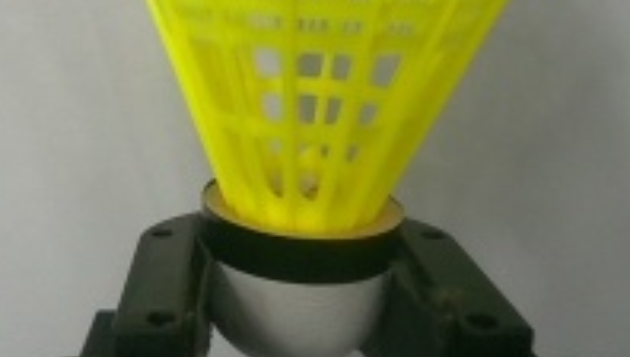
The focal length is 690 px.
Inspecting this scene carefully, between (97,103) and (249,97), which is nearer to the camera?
(249,97)

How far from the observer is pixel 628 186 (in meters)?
0.147

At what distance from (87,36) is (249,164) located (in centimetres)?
7.8

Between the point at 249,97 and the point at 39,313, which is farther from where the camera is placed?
the point at 39,313

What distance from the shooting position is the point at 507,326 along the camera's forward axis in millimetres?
73

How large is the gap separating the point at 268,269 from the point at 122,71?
75 mm

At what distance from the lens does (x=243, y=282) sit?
3.20 inches

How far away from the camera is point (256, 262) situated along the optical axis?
0.258 feet

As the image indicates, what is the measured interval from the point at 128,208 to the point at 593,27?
9.9 centimetres

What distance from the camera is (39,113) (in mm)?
135

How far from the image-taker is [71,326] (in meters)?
0.134

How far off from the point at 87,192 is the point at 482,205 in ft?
0.260

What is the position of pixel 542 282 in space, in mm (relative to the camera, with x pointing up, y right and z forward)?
(-21, 45, 144)

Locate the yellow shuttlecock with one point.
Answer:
(335, 14)

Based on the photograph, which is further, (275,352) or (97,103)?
(97,103)

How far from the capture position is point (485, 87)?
145mm

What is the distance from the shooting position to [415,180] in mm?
143

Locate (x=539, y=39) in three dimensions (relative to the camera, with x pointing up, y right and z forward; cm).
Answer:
(2.7, 4.3, 14.6)
